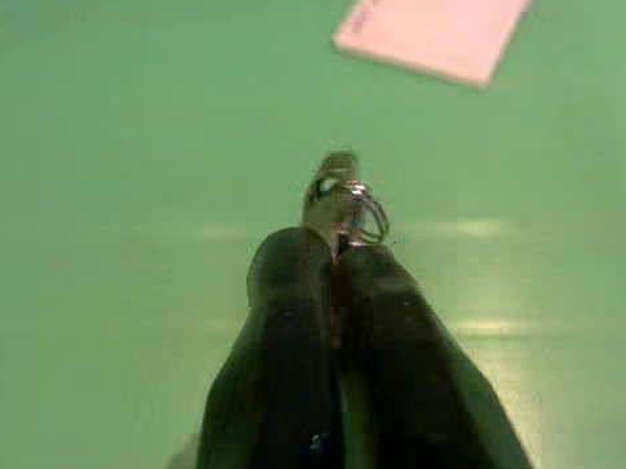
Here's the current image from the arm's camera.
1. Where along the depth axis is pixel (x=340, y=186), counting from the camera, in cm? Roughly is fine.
13 centimeters.
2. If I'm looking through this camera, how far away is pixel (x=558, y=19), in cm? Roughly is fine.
17 centimeters.
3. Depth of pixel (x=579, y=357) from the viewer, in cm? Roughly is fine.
11 centimeters.
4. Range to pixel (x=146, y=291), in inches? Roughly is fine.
5 inches.
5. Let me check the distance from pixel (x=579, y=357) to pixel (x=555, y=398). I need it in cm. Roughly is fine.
1 centimeter.
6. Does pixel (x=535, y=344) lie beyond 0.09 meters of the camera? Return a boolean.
True
